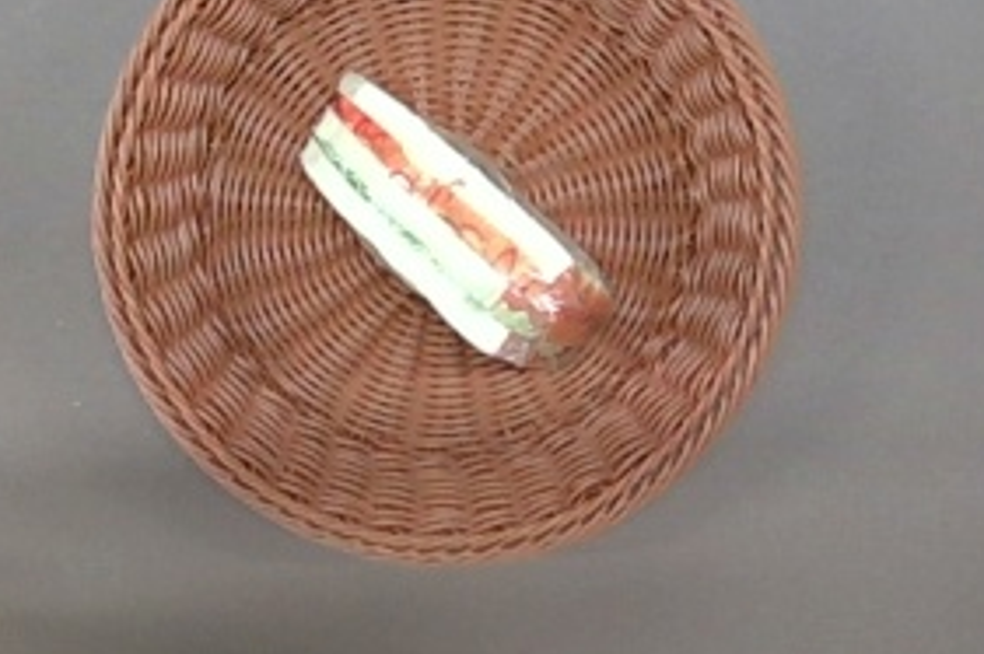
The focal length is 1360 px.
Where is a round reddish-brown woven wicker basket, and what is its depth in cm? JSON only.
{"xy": [201, 330], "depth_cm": 60.7}
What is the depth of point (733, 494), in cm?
64.6
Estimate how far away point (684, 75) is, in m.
0.572
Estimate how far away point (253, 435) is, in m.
0.606
